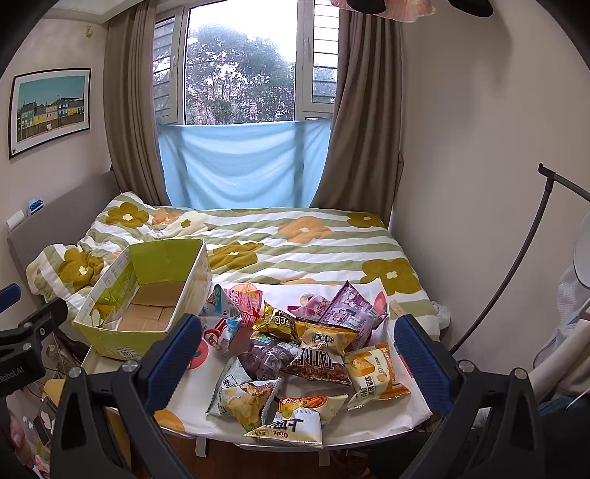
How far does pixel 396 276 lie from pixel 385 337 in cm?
55.1

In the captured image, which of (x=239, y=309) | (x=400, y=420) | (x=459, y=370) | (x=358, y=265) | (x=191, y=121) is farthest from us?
(x=191, y=121)

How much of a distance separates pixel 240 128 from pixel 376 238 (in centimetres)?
118.8

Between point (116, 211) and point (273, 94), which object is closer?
point (116, 211)

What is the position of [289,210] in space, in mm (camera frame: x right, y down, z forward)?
(-36, -184, 1430)

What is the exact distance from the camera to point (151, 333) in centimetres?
28.3

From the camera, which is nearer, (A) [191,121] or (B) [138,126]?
(B) [138,126]

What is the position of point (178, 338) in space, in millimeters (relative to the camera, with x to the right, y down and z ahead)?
(-52, 43, 85)

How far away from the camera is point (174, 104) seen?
1.349 m

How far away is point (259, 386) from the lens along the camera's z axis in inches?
11.09

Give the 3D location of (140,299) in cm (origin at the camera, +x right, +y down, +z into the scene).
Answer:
(-42.0, 15.7, 50.2)

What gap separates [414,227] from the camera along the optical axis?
3.912 feet

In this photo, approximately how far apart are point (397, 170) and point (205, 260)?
4.304 ft

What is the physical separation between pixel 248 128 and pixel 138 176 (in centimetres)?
92.3

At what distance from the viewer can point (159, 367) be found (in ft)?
0.214

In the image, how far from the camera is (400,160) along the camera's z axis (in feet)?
4.319

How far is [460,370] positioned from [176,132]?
1912 mm

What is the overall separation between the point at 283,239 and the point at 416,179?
2.752 feet

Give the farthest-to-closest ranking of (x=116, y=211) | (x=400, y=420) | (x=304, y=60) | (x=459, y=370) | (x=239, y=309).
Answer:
(x=304, y=60)
(x=116, y=211)
(x=239, y=309)
(x=400, y=420)
(x=459, y=370)

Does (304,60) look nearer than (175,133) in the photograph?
Yes

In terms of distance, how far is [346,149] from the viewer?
4.439ft

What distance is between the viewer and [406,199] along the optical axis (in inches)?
50.84

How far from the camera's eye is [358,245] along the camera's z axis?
112.2cm
